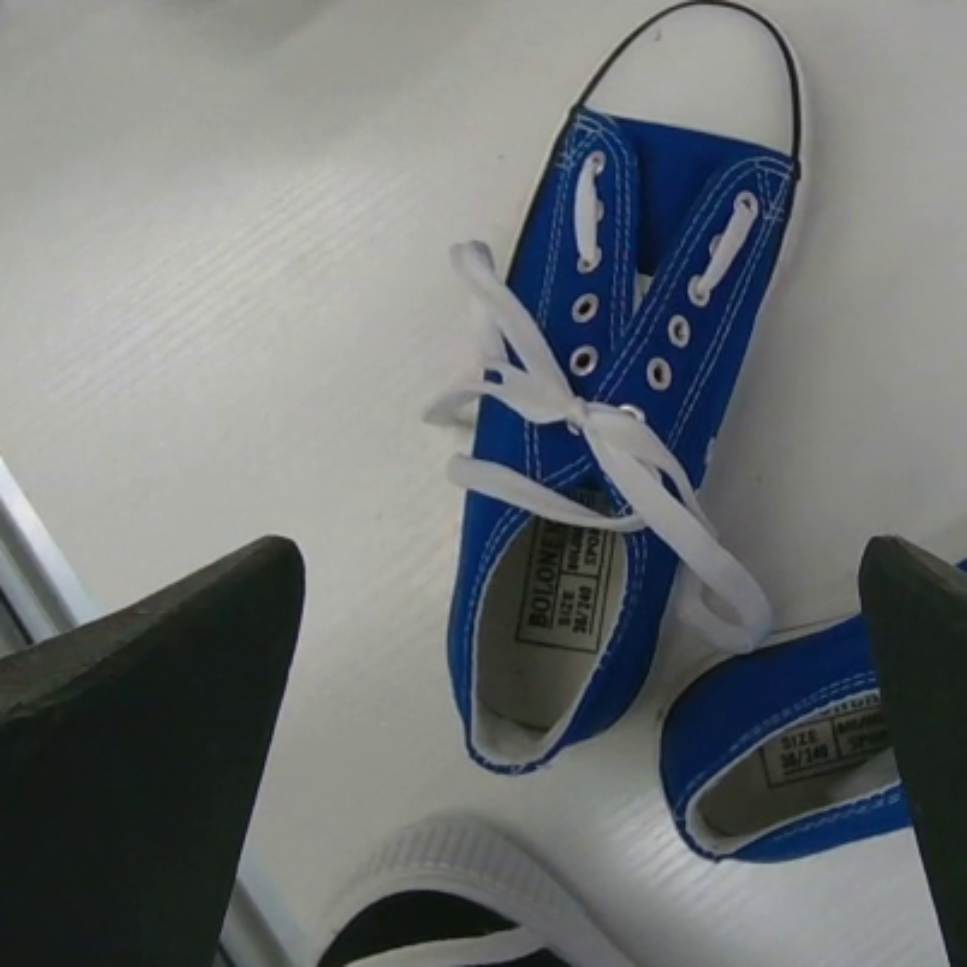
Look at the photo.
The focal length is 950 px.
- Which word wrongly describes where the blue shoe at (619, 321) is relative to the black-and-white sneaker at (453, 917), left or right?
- Left.
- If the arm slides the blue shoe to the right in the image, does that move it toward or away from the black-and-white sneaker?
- Away from.
